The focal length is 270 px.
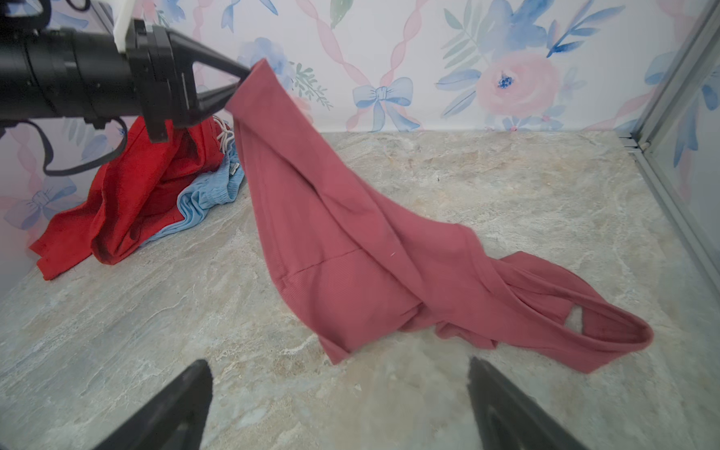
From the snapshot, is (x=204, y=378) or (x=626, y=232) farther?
(x=626, y=232)

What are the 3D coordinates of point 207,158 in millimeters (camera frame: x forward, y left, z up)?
(568, 333, 136)

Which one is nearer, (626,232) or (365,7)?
(626,232)

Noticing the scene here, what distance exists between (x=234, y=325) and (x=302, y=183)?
238 mm

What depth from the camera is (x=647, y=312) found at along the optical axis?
0.339 m

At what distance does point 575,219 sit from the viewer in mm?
431

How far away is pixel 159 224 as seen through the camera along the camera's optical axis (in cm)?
53.9

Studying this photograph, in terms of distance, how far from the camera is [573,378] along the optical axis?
30.6 cm

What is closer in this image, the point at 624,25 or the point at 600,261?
the point at 600,261

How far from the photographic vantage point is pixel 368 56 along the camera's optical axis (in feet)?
1.936

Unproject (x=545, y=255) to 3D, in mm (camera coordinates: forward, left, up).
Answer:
(401, -257, -40)

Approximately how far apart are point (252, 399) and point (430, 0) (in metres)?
0.661

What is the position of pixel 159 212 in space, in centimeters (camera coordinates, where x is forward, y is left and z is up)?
(55.5, 43.1, 2.6)

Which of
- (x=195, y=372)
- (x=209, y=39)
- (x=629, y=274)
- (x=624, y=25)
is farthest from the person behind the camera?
(x=209, y=39)

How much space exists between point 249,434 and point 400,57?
65.1 cm

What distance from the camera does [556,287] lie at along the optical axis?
1.128 feet

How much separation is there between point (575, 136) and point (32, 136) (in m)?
1.141

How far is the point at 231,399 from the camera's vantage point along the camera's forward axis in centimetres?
32.9

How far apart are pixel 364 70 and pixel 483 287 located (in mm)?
503

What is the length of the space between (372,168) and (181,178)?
16.24 inches

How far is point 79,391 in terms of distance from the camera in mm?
354

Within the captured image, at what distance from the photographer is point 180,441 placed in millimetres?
76

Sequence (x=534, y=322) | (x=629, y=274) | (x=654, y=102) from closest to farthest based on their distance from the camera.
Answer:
(x=534, y=322)
(x=629, y=274)
(x=654, y=102)
